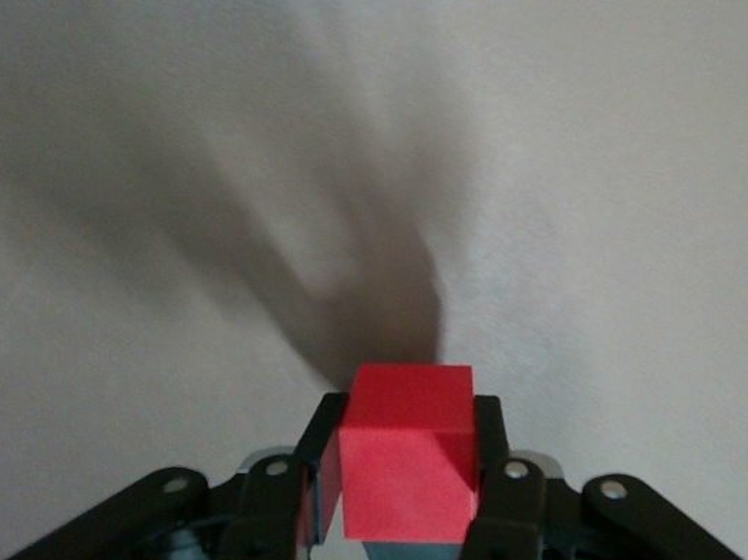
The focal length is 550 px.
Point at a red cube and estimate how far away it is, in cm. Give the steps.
Location: (407, 454)
Edge pixels: (408, 364), (408, 542)
Size in the image = 542 − 364 = 178 px
Physical size ≈ 4.8 cm
Depth = focal length × physical size ÷ size in the image = 550 × 4.8 ÷ 178 = 14.8 cm
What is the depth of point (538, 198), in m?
0.18
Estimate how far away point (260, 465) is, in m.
0.12
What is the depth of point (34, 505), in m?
0.18
